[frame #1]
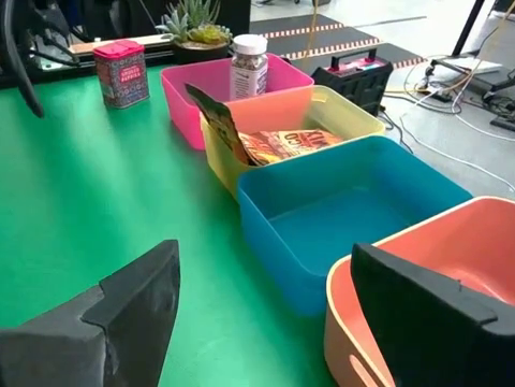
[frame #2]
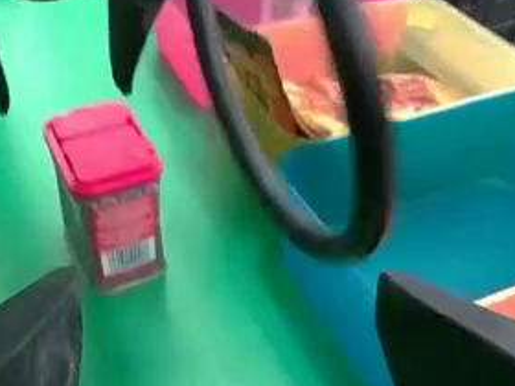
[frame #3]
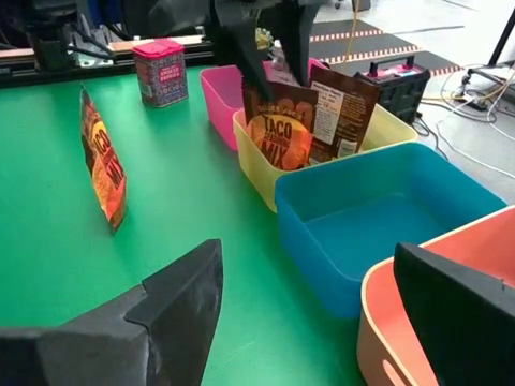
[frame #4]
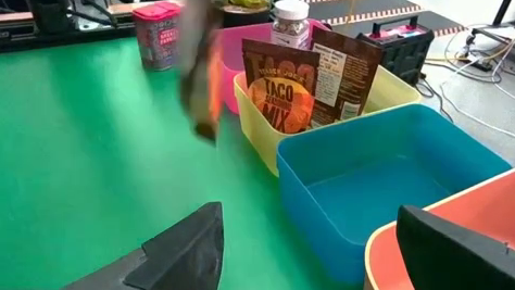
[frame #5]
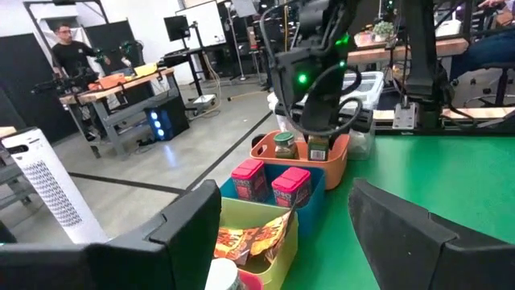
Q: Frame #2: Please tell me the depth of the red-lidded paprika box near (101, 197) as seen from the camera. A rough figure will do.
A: roughly 278 millimeters
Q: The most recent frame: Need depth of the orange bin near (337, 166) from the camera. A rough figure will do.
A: roughly 518 millimeters
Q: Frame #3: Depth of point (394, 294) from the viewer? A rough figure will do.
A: roughly 251 millimeters
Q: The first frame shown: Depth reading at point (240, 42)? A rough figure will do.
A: roughly 457 millimeters
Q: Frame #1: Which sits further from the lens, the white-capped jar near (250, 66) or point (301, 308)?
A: the white-capped jar near (250, 66)
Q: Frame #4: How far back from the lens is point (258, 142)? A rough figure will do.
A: roughly 391 millimeters
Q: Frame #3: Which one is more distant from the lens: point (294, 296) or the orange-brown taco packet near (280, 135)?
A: the orange-brown taco packet near (280, 135)
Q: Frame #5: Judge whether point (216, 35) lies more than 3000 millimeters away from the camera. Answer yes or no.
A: yes
